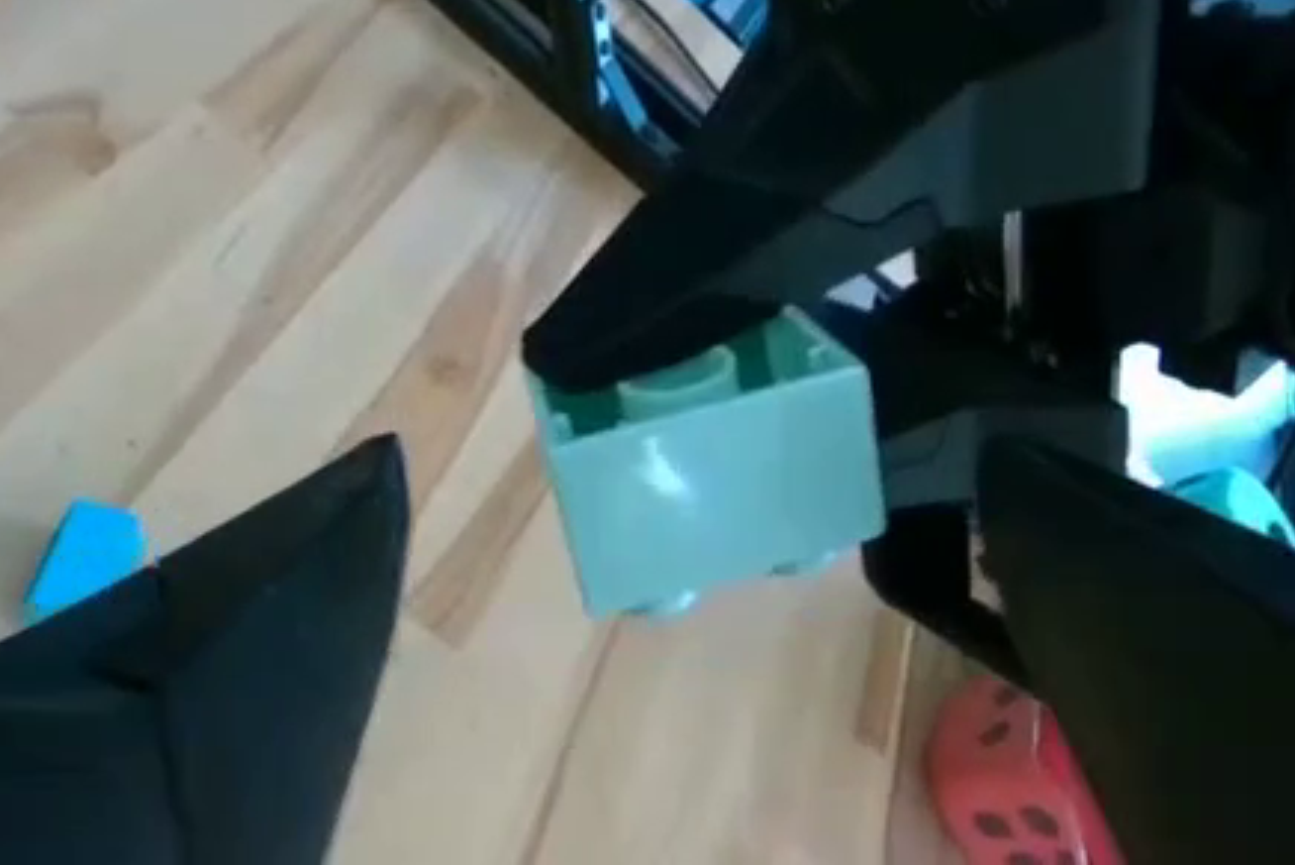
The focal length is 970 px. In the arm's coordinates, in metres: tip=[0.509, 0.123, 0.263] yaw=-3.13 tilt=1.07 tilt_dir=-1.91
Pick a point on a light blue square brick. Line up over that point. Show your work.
Light blue square brick: at (711, 462)
Going straight down, the gripper lands at: (720, 492)
Gap right in the image: about -0.010 m
Gap up in the image: about -0.004 m
Image right, in the arm's axes = (cos(yaw), sin(yaw)) = (cos(-3.13), sin(-3.13)) = (-1.000, -0.012)
Image up, in the arm's axes = (-sin(yaw), cos(yaw)) = (0.012, -1.000)
Move = gap right * image right + gap up * image up = -0.010 * (-1.000, -0.012) + (-0.004) * (0.012, -1.000) = (0.010, 0.004) m
Goal = tip + move = (0.509, 0.123) + (0.010, 0.004) = (0.519, 0.127) m
Distance to move = sqrt(0.010^2 + 0.004^2) = 0.011 m
Lined up already (within 0.02 m)? 0.011 < 0.02, so yes
